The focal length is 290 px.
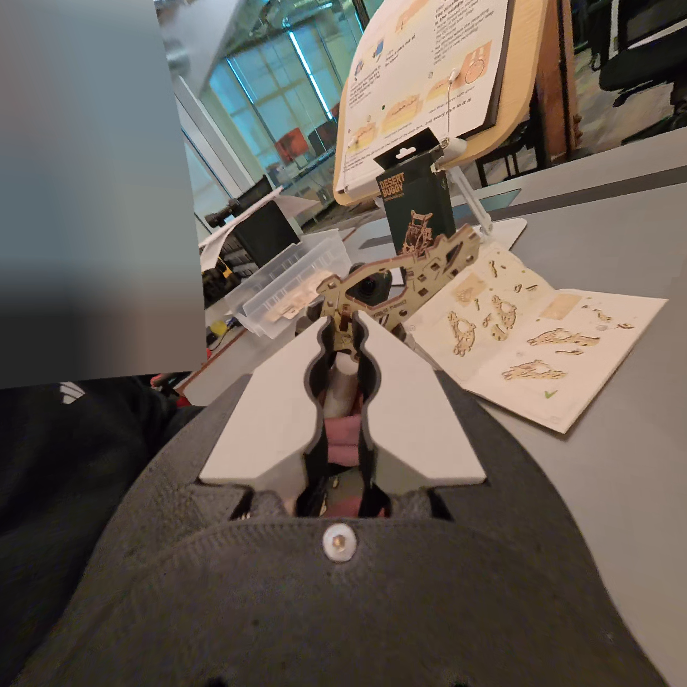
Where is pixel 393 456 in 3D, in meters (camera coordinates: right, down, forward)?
(0.012, 0.027, 0.068)

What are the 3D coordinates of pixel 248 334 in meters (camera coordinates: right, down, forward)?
(-0.252, -0.025, 0.762)

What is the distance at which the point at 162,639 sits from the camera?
3.9 cm

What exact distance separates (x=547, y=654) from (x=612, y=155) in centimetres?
70.5

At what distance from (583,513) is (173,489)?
0.231 m

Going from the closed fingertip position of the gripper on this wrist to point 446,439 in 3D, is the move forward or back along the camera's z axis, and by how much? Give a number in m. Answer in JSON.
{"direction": "back", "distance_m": 0.080}

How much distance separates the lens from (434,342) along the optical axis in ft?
0.976

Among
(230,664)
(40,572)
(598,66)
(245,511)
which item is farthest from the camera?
(598,66)

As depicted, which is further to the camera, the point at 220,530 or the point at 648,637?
the point at 648,637

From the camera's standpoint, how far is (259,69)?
4.857 m

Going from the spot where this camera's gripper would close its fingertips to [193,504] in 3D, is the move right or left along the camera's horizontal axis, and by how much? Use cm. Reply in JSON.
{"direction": "left", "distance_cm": 3.1}

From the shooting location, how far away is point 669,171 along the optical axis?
373mm

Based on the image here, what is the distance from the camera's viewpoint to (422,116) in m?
0.382

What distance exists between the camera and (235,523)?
52mm

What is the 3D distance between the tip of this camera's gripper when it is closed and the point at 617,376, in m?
0.231

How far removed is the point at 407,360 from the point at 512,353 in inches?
9.22

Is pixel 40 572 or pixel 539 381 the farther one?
pixel 539 381

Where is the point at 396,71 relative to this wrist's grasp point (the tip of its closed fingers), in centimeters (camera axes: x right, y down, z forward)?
(7.6, -38.1, 26.6)

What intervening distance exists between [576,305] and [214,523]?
357 mm

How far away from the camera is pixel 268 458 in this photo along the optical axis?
0.067 meters

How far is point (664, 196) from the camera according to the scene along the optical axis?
34.5 cm

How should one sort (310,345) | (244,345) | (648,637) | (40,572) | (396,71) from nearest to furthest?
(310,345), (648,637), (40,572), (396,71), (244,345)

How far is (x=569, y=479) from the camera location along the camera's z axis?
194 mm

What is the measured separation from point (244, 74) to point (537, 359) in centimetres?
658.0

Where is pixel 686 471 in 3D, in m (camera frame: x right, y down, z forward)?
(0.201, 0.075, 0.169)

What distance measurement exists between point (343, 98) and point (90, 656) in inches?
27.29

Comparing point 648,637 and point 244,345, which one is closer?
point 648,637
